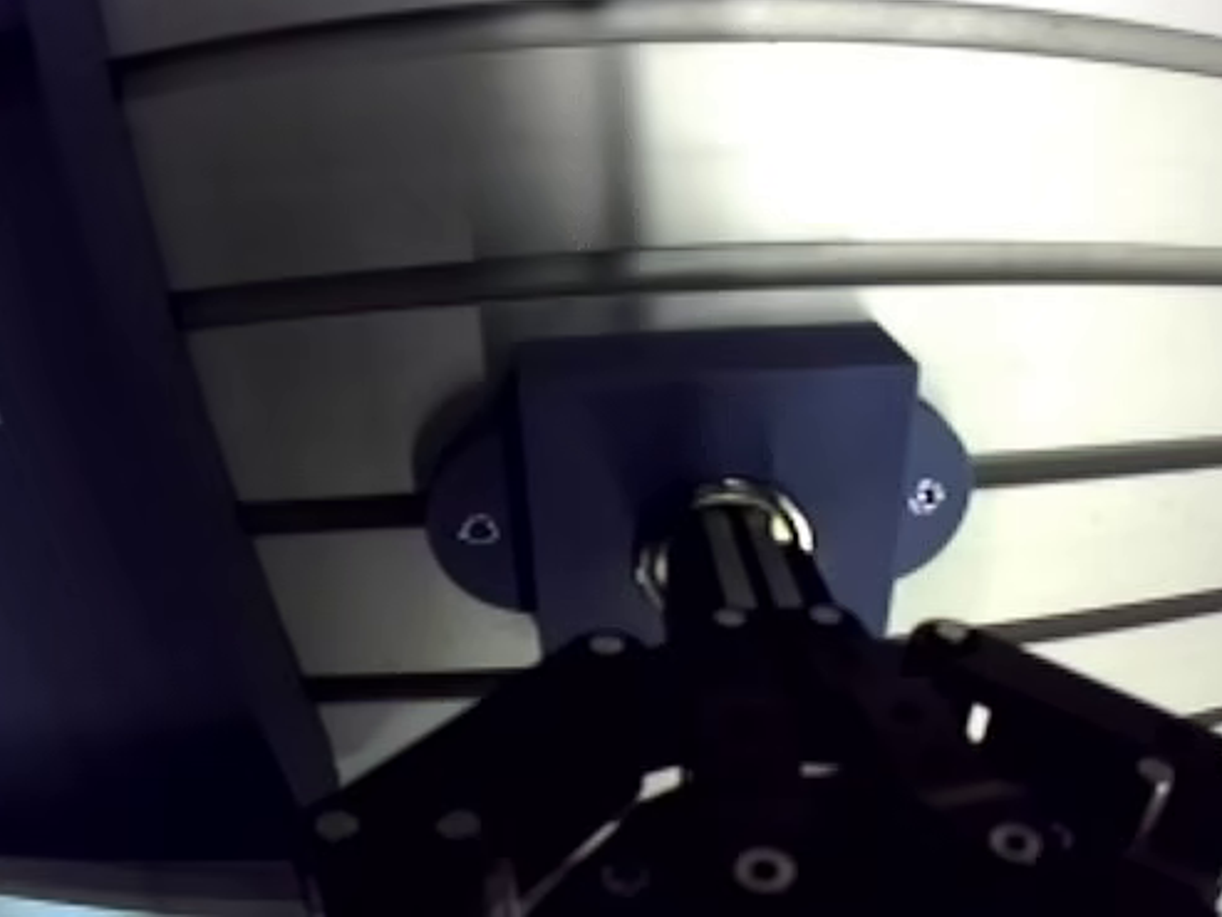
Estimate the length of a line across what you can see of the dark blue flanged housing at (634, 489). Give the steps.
Actual span ~ 11.6 cm
Opposite edges: (430, 503), (969, 467)
Apparent span = sqrt((969 - 430)**2 + (503 - 467)**2) = 540 px
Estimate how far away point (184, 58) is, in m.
0.17
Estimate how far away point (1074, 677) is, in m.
0.12
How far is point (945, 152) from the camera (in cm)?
17.3
